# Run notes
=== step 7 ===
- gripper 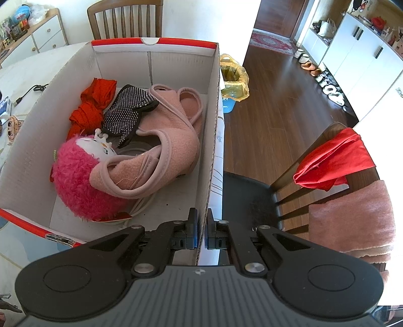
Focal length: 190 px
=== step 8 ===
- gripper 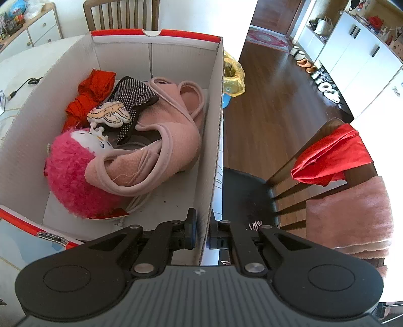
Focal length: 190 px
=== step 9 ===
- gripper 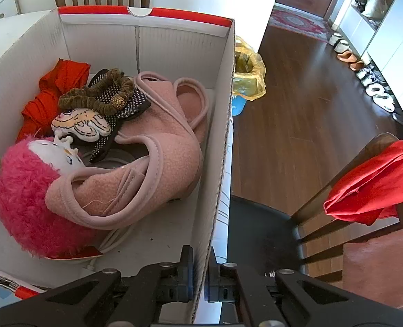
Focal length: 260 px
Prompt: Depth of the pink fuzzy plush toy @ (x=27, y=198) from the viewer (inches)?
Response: ~5.2in

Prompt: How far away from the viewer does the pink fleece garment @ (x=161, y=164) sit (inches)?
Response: ~5.9in

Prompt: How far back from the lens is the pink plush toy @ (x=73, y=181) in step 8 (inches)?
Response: ~5.1in

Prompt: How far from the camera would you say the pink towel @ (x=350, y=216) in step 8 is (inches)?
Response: ~10.8in

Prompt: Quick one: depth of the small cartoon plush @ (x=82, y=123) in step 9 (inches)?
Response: ~8.2in

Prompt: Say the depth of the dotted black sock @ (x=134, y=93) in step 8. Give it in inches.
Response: ~8.8in

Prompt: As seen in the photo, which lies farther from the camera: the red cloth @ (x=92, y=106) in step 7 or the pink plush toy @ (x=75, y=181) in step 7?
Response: the red cloth

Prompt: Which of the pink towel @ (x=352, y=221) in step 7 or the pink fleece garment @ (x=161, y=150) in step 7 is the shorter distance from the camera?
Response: the pink fleece garment

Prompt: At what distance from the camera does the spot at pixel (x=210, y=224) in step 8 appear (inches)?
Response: ~4.0in

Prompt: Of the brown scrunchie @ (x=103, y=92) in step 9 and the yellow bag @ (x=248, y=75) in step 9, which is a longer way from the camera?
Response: the yellow bag

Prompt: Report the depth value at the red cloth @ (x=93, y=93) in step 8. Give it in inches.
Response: ~8.8in

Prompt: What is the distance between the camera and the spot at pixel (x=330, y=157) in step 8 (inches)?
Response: ~13.2in

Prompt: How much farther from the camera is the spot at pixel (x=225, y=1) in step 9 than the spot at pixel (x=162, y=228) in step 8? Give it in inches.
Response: 36.7in

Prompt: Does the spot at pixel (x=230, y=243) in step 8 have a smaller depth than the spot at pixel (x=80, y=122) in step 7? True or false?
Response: true

